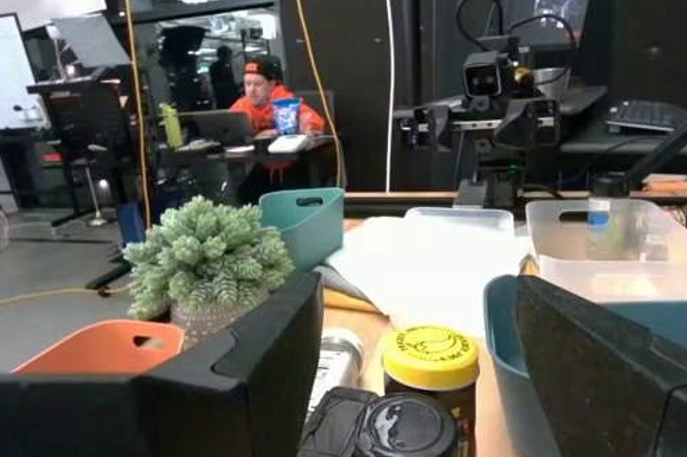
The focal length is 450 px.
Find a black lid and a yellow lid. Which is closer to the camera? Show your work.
Black lid: pixel (408, 425), depth ≈ 19.0 cm
Yellow lid: pixel (429, 360), depth ≈ 22.6 cm
Comparison: 19.0 < 22.6
Closer: black lid
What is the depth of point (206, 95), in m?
3.71
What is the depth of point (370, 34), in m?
2.83
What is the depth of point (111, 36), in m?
3.37
